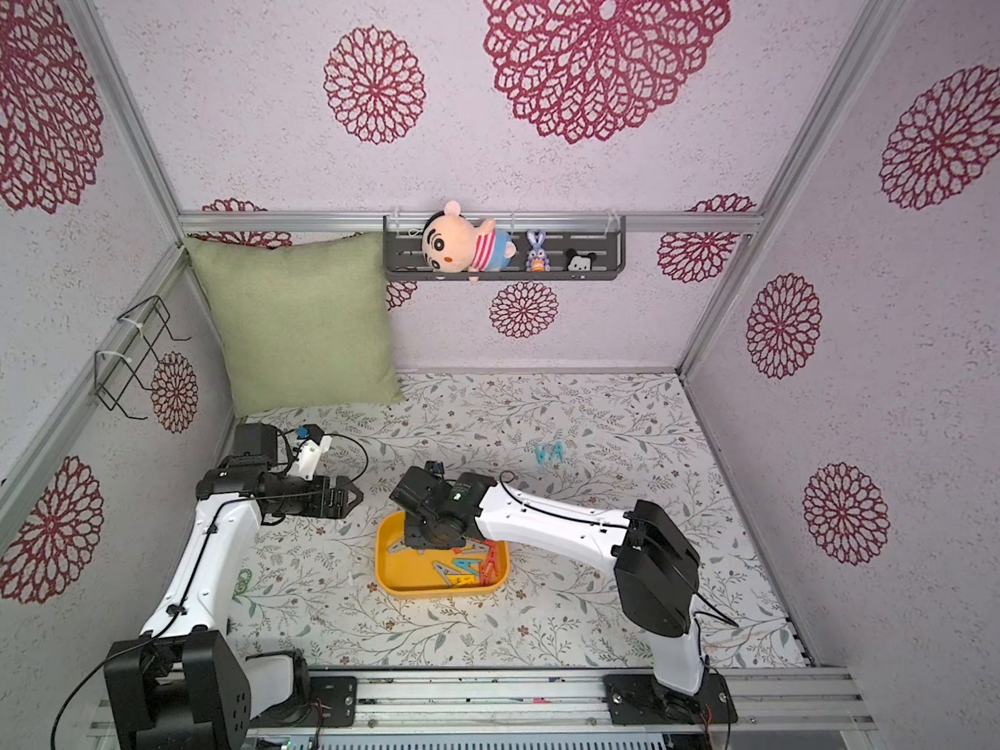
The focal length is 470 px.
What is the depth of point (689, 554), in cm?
52.6
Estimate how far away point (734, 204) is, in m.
0.95
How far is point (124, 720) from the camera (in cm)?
40.0
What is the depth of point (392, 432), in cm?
111.5
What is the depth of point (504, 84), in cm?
78.7
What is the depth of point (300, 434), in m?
0.76
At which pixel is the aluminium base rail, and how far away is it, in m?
(640, 695), 0.758 m
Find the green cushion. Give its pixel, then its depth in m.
(304, 325), 0.990 m
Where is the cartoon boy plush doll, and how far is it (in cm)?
(452, 242), 86.2 cm
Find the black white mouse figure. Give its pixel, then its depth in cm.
(576, 262), 93.6 cm
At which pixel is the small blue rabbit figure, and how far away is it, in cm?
(538, 259), 92.0 cm
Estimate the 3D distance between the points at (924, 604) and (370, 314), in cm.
103.4
